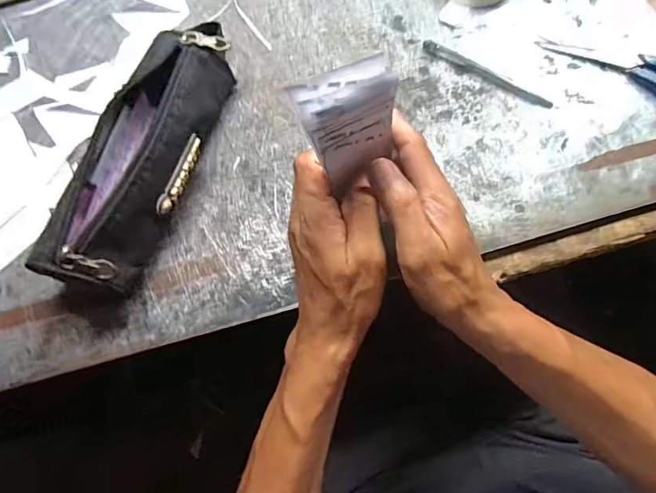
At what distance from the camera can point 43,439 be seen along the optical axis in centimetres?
132.2

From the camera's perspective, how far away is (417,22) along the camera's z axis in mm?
443

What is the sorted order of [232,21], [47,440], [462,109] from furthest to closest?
[47,440]
[232,21]
[462,109]

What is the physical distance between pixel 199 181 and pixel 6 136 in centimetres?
18.5

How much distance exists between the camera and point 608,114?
1.267 ft

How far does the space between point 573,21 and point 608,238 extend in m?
0.22

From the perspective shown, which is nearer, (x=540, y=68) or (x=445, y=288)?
(x=445, y=288)

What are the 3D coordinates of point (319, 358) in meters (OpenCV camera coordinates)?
(-0.004, 0.070, 0.304)

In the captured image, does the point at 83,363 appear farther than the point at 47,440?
No

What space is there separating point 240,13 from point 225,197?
19.8 centimetres

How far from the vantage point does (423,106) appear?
41.7 centimetres

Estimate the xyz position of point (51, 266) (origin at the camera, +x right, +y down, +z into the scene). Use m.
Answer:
(-0.186, 0.012, 0.331)

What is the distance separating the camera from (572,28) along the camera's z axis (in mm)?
422

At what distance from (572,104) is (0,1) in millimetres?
564

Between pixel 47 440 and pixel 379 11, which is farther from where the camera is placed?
pixel 47 440

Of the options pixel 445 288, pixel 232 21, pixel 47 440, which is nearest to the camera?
pixel 445 288

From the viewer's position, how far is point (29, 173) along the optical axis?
426 millimetres

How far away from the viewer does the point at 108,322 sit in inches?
15.06

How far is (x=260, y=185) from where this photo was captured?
0.41 metres

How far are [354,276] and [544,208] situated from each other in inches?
7.59

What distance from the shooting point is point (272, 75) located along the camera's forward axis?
1.436ft

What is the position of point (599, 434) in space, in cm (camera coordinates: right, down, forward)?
(18.2, 12.4, 30.8)

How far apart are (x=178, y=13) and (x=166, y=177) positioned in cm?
20.6
